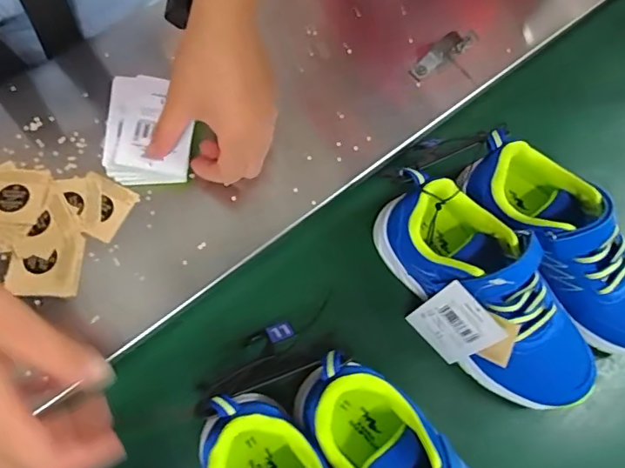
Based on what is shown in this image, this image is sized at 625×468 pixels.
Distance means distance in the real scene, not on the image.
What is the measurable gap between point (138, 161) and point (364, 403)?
0.791 ft

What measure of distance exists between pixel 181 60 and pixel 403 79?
489mm

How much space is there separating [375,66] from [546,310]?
51.4cm

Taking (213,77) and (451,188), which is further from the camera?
(451,188)

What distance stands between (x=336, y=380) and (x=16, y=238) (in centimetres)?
24.8

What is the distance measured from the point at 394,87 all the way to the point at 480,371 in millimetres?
502

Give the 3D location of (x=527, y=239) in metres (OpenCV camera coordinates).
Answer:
(0.144, 0.004, 0.327)

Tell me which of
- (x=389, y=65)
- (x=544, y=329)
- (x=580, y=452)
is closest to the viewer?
(x=544, y=329)

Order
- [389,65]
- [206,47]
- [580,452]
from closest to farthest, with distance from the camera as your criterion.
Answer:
[206,47] < [580,452] < [389,65]

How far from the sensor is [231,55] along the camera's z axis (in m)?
0.309

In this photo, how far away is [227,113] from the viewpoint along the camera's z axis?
318 millimetres

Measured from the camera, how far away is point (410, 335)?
395 millimetres

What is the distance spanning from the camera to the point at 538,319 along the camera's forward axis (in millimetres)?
346

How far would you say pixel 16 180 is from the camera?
1.195 ft

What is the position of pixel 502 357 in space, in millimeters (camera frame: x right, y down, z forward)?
(133, 87, 340)

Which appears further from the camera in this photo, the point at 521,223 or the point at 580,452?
the point at 580,452

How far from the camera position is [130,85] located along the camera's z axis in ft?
1.244

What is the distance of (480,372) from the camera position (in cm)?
36.5

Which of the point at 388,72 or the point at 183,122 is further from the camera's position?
the point at 388,72

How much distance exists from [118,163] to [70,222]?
0.056 meters

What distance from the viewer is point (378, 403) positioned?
0.347m

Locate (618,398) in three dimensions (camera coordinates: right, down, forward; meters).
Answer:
(0.328, 0.177, 0.522)

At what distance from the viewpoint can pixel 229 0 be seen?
0.994ft
